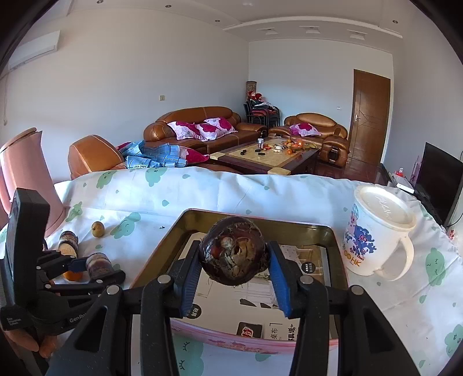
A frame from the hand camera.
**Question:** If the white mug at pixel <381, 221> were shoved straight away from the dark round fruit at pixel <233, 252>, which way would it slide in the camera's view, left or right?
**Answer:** Right.

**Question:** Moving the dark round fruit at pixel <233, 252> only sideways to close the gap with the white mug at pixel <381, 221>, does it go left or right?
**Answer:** Right.

